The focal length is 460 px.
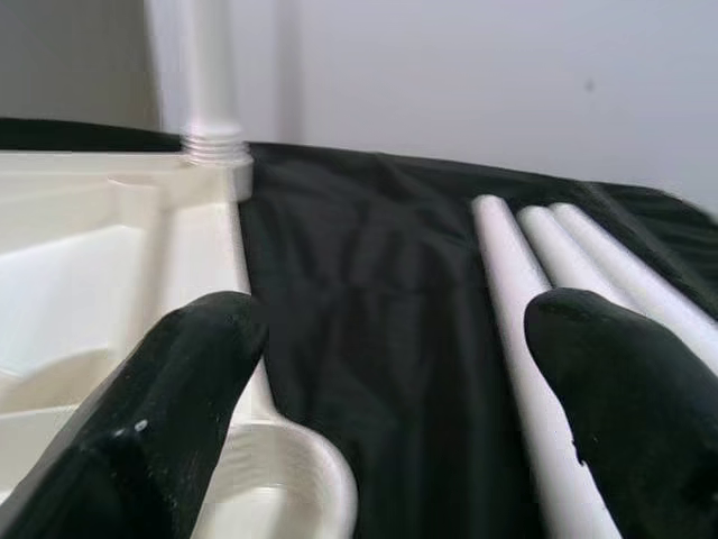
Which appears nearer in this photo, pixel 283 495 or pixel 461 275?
pixel 283 495

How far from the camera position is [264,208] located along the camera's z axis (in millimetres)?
392

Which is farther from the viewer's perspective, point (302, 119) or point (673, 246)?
point (302, 119)

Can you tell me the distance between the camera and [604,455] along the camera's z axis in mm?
73

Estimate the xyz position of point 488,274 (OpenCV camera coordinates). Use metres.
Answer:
(0.092, 0.009, 0.311)

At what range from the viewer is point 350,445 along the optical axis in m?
0.187

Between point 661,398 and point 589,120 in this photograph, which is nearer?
point 661,398

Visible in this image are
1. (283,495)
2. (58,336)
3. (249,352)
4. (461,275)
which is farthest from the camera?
(461,275)

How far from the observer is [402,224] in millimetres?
385

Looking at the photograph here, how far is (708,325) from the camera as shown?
23.8 cm

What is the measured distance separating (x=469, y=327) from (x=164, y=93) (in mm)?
571

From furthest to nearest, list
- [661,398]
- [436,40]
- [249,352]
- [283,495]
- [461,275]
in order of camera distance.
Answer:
[436,40] → [461,275] → [283,495] → [249,352] → [661,398]

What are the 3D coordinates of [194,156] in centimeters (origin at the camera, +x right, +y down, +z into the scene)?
(-13.5, -8.7, 38.1)

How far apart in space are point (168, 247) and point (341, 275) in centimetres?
12.0

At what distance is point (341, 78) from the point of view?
0.529 meters

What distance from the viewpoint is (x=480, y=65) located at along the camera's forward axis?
499 millimetres

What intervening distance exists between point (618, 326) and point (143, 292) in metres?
0.254

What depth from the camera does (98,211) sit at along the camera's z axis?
1.128ft

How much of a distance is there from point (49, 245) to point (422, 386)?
0.268 meters

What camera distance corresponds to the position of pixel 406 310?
0.276 m

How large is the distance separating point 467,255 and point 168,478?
1.003 ft

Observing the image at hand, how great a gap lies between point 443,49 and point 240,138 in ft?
0.833

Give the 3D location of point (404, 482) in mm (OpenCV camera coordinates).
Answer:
(19, 85, 174)
